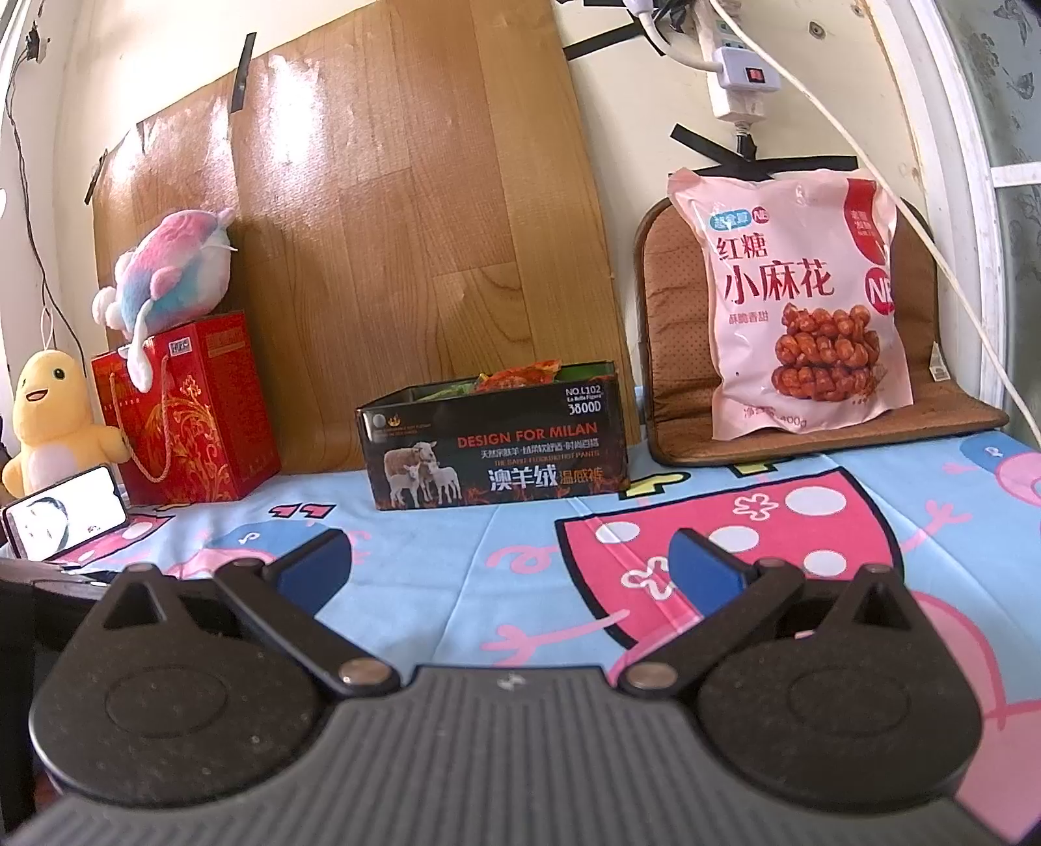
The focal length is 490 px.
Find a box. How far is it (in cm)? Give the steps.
Location: (496, 448)
Opposite edges: (364, 457), (621, 425)
Span in pixels = √((621 − 364)² + (457 − 425)²) = 259 px
Real span ≈ 19.5 cm
Distance = focal length × real span / span in pixels = 490 × 19.5 / 259 = 36.9 cm
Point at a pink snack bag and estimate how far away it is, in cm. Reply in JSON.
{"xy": [805, 307], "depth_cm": 32.4}
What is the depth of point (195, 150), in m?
0.462
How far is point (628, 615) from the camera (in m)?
0.197
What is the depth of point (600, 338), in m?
0.472
